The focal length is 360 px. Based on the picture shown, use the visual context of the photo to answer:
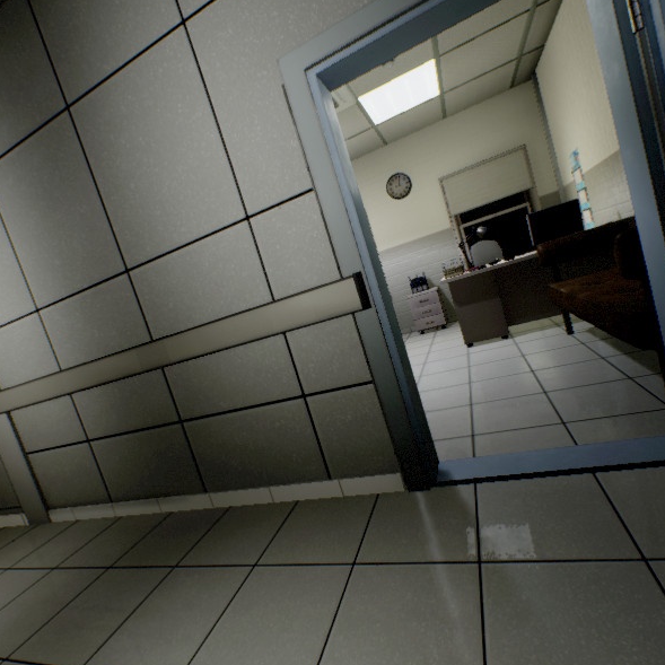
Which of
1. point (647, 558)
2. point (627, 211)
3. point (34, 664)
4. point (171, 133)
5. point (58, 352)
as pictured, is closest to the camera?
point (647, 558)

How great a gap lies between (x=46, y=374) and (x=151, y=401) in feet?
3.21

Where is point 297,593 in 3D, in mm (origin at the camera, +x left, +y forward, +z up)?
(138, 1447, -1036)

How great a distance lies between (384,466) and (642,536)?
1055 millimetres

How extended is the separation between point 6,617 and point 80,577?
0.33 metres

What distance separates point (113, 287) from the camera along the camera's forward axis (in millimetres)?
2318

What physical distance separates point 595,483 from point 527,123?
5883 millimetres

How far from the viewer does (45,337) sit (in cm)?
263

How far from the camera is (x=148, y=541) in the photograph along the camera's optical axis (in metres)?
2.22

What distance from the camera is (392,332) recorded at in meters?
1.76

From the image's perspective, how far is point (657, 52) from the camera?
1.21m

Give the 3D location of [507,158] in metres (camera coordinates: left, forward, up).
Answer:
(-2.77, 5.64, 2.75)

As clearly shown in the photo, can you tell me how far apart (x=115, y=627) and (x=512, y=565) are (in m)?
1.66

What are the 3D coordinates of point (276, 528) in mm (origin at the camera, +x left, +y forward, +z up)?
(297, 1923, -1037)

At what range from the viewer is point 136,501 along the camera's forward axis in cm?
262

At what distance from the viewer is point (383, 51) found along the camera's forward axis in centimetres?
162

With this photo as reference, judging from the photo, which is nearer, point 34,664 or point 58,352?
point 34,664

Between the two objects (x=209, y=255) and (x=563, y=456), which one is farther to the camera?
(x=209, y=255)

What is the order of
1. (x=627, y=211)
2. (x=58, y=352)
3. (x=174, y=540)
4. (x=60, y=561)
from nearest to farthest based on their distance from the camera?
1. (x=174, y=540)
2. (x=60, y=561)
3. (x=58, y=352)
4. (x=627, y=211)

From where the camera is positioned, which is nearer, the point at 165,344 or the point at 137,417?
the point at 165,344

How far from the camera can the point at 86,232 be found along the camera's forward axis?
2.30 m

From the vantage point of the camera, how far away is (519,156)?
558 cm

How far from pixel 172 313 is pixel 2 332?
5.37ft
